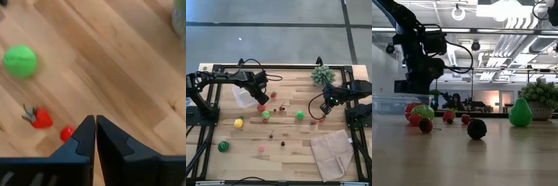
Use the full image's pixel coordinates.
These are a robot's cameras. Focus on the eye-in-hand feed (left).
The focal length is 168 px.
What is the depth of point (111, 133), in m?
0.078
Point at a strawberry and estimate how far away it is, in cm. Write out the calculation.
Pixel: (38, 118)
Endpoints: (23, 115), (52, 120)
Apparent size = sqrt((52 - 23)^2 + (120 - 115)^2) = 29 px
Real size ≈ 4.8 cm
Depth = focal length * real size / apparent size = 168 * 4.8 / 29 = 27.8 cm
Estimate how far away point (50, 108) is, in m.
0.279
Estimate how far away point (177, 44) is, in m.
0.268
